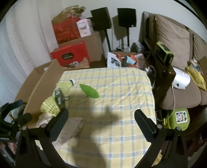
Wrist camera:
Q: Camera distance of the shuttlecock at column 50, row 108? (in centimetres) Answer in JSON.
A: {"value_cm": 20.3}
Q: For my lab report, what is the width of the green pod at column 89, row 91? (in centimetres) Answer in JSON.
A: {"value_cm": 3.5}
Q: How distant is the shuttlecock at column 50, row 108 from the tablecloth at column 123, row 90? (in centimetres) Answer in JSON.
A: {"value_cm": 24.8}
